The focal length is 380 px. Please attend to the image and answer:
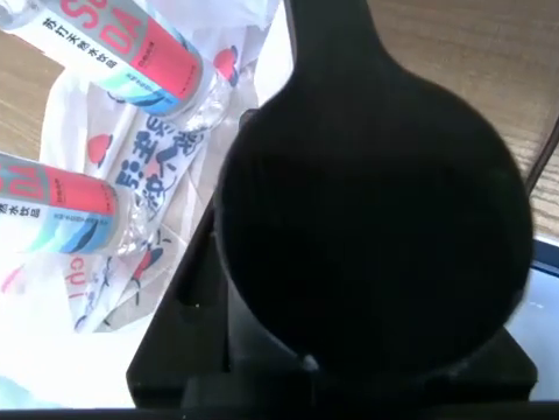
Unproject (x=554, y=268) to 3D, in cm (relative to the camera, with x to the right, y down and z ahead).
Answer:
(11.5, 2.4, 16.1)

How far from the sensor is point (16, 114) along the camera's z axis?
39.2cm

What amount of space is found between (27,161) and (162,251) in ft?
0.396

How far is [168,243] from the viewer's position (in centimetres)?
30.6

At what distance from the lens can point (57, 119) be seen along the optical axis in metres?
0.316

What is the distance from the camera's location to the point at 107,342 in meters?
0.220

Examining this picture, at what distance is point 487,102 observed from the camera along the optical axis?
238 mm

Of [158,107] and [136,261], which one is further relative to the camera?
[136,261]

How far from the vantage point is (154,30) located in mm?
217

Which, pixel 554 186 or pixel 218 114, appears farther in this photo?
pixel 218 114

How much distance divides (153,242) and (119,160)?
82 mm

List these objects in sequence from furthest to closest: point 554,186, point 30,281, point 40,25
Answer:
point 30,281, point 554,186, point 40,25

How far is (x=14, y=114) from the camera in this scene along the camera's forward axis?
394 millimetres

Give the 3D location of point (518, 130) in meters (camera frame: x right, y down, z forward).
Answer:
(0.142, -0.048, 0.229)

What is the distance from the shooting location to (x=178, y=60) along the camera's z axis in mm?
239

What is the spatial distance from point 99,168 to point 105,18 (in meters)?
0.173

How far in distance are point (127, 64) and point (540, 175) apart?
0.243 metres

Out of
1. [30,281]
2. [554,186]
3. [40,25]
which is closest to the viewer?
[40,25]

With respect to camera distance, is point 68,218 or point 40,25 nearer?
point 40,25

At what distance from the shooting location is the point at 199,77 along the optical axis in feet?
0.857

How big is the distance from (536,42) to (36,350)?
351 mm

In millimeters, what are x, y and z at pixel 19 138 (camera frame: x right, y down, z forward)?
(-271, -75, 385)
